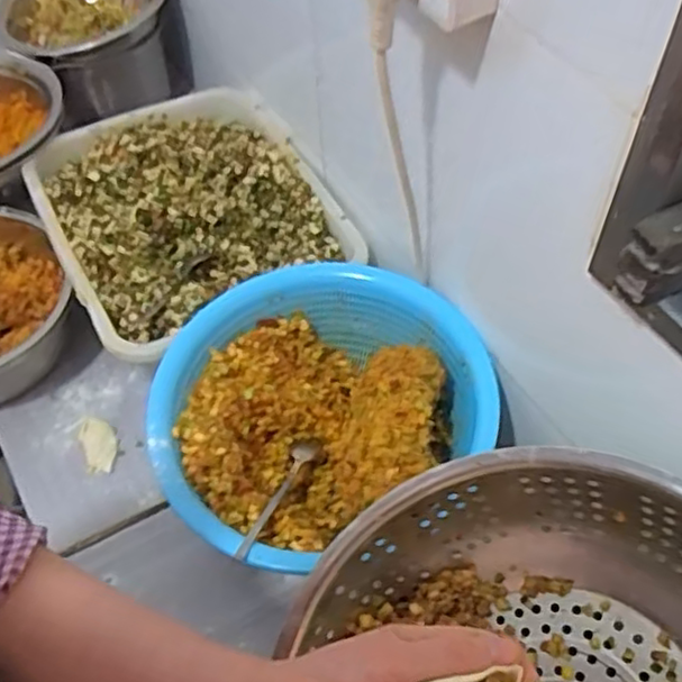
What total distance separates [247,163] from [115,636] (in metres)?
0.684

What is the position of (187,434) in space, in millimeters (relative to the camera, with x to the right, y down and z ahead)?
(-145, 90, 692)

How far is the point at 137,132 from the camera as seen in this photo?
993 mm

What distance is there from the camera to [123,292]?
808 millimetres

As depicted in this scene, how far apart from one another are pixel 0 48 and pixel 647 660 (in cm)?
111.1

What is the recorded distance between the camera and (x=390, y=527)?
56.8cm

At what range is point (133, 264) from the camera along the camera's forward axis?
81.6 cm

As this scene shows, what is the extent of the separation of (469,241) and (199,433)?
16.78 inches

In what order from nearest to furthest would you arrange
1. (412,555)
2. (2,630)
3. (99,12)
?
(2,630)
(412,555)
(99,12)

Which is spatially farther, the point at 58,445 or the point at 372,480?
the point at 58,445

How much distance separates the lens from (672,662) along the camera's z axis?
51.7cm

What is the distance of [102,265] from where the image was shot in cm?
82.6

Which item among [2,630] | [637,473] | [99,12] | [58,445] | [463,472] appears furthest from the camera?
[99,12]

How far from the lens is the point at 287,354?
0.783 m

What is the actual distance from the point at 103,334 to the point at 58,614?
1.426 feet

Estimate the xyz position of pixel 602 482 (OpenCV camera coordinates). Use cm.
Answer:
(18.6, 10.1, 50.7)

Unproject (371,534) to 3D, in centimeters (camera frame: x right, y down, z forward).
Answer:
(2.4, 15.3, 56.2)

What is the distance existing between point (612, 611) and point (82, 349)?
684mm

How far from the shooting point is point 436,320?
730 millimetres

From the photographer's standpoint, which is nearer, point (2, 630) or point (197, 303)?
point (2, 630)

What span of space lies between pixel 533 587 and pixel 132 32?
937 millimetres

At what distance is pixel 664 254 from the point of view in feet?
1.398

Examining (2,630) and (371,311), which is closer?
(2,630)
